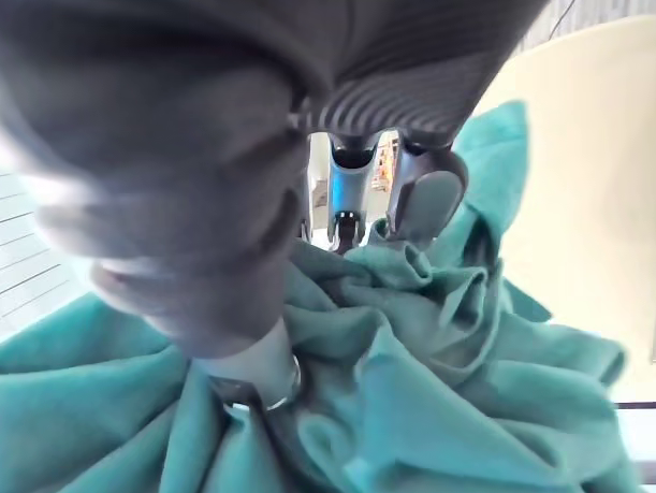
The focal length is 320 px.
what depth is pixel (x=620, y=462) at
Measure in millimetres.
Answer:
81 mm
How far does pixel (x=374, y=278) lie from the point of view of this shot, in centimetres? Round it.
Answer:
10 cm
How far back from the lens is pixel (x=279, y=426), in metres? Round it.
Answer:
0.08 m
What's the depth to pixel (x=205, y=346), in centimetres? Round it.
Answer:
7 cm
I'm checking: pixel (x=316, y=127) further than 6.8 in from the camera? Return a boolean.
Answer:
False
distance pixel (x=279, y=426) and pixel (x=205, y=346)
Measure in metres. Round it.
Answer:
0.03 m
